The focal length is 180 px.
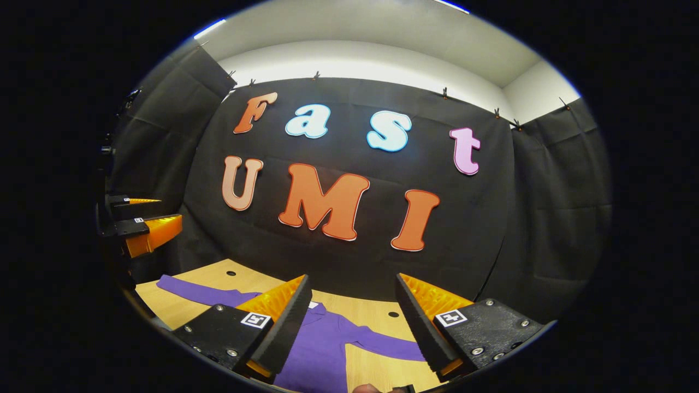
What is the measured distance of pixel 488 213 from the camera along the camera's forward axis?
2.251ft

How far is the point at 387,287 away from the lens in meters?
0.788

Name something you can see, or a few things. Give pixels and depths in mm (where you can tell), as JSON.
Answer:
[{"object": "purple long-sleeved collared garment", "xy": [323, 349]}, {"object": "light wooden table", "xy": [377, 314], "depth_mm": 668}]

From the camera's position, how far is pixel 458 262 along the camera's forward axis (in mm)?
724

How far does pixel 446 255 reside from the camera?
728 millimetres

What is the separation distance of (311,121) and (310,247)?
0.679m

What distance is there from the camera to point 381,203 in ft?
2.347

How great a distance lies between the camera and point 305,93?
0.768 meters

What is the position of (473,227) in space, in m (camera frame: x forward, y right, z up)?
(0.700, 0.604, -0.148)

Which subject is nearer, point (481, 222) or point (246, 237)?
point (481, 222)

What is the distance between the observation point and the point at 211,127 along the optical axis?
0.734 meters

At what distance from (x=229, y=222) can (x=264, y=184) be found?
0.343 m

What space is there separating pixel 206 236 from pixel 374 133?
1180mm

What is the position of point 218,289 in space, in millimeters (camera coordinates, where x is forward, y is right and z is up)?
(493, -571, -431)

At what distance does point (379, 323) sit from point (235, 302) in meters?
0.618

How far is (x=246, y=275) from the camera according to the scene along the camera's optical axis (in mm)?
737

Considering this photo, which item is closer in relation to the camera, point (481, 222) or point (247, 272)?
point (481, 222)
